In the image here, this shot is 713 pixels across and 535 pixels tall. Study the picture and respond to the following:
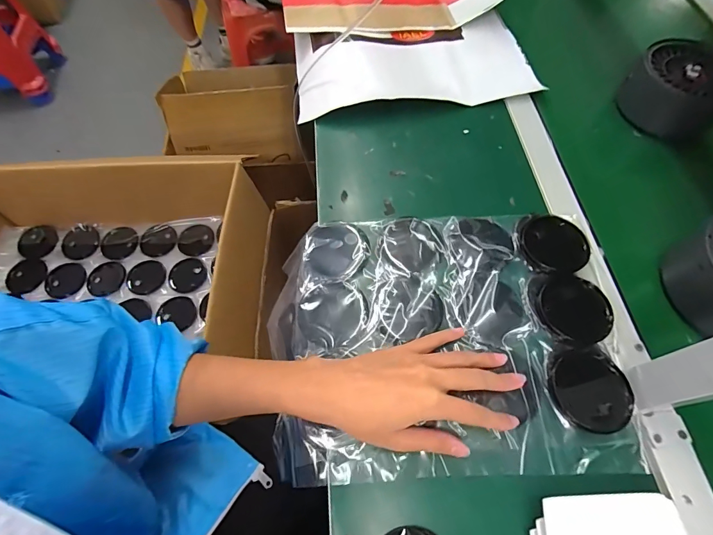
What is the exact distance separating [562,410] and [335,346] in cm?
23.0

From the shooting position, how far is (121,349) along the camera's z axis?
0.329 m

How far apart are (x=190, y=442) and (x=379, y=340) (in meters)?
0.286

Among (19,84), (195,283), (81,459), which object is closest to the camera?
(81,459)

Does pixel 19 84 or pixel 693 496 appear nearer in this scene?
pixel 693 496

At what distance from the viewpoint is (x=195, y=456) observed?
0.458 meters

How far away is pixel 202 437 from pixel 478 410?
0.341 meters

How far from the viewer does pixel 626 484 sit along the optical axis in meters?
0.326

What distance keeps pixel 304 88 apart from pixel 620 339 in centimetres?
55.5

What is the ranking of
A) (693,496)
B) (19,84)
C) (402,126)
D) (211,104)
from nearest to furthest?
(693,496) < (402,126) < (211,104) < (19,84)

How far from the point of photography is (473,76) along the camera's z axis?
0.637 m

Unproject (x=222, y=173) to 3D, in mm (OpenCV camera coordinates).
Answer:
(-255, -179, 710)

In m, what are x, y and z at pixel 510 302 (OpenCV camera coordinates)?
(0.169, 0.038, 0.411)

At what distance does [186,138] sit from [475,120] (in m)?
0.818

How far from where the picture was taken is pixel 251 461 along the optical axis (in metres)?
0.461

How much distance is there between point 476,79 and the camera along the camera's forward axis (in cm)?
63.6

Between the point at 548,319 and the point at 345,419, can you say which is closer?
the point at 345,419

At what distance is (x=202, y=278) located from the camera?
2.540 ft

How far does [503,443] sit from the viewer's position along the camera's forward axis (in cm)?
34.8

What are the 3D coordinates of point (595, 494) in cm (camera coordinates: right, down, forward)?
(20.6, 19.5, 32.1)

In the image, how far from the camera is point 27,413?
0.797 feet

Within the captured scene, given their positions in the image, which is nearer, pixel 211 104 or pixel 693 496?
pixel 693 496

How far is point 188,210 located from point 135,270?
0.537 feet
